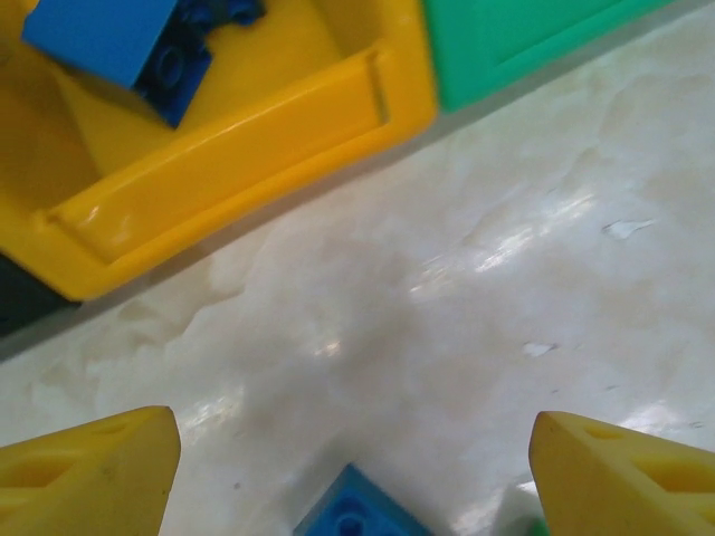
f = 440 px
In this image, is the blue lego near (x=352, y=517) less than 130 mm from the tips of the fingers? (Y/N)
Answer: Y
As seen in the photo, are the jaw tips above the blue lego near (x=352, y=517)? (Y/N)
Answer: Y.
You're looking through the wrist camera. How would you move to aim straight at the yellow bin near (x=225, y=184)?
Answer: Shift it 36 mm to the left and 40 mm up.
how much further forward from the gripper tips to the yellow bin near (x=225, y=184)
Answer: Something like 50 mm.
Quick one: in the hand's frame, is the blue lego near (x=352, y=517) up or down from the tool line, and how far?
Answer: The up/down move of the end effector in its own frame that lines it up with the blue lego near (x=352, y=517) is 52 mm down.
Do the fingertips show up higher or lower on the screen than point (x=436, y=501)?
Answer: The fingertips are higher in the camera image.
